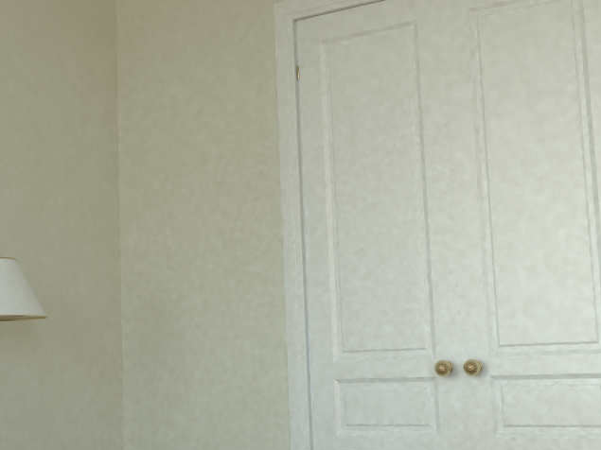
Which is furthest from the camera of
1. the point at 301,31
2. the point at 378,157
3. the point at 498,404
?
the point at 301,31

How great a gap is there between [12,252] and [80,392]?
767 millimetres

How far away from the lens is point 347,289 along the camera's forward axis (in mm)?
3770

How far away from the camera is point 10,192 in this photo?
3.71 metres

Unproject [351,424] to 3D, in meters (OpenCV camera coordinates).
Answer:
(0.23, 0.88, 3.69)

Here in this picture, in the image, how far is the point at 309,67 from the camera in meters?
3.98

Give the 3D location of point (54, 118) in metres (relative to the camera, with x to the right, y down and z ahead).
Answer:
(-1.17, -0.51, 4.02)

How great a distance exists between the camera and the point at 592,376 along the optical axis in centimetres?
327

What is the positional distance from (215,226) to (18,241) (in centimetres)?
92

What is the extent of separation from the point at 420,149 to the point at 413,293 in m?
0.63

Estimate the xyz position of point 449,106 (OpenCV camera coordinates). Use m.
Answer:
(0.64, -0.51, 3.65)

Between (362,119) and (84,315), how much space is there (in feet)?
5.35

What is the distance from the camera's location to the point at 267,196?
3.99m

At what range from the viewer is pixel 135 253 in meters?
4.31

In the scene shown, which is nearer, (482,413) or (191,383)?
(482,413)

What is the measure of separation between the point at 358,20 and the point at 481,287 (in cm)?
136

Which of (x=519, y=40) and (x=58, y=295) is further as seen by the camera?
(x=58, y=295)

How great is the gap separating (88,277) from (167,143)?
0.79 m

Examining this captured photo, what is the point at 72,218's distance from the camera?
4.05 metres

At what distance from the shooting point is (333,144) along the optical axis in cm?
389

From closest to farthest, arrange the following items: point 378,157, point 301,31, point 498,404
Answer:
point 498,404
point 378,157
point 301,31

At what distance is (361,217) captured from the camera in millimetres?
3781
